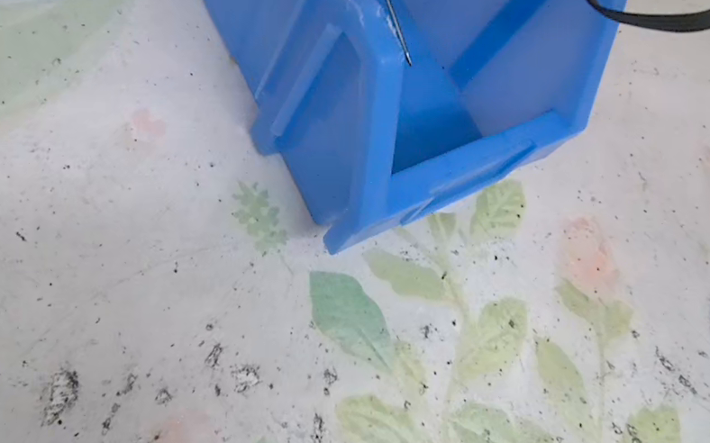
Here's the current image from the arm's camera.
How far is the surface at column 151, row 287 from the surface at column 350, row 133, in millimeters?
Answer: 103 millimeters
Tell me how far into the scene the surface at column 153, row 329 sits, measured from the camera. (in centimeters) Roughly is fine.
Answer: 25 centimeters
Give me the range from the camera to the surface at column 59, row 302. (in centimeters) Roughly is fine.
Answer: 24 centimeters
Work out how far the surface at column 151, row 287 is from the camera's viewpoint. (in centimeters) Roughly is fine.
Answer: 25 centimeters
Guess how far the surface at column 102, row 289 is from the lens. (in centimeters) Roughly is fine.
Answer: 25 centimeters
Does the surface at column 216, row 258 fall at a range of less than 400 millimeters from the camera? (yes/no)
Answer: yes
